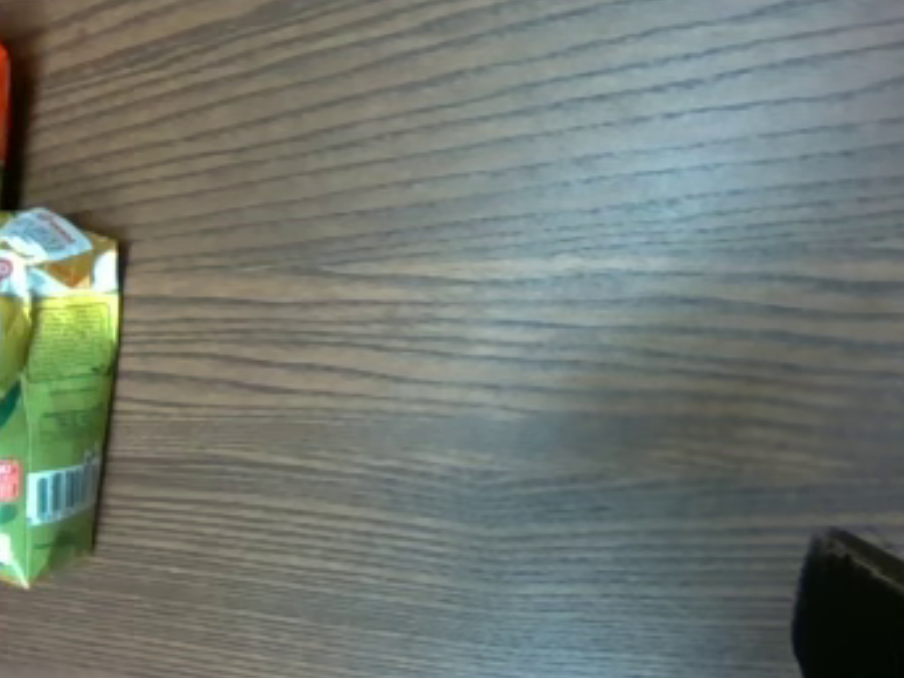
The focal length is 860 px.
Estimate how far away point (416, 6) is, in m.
0.303
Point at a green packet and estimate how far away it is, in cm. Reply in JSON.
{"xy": [27, 266], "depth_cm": 31.1}
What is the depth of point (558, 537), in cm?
28.6
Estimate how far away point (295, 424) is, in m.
0.318
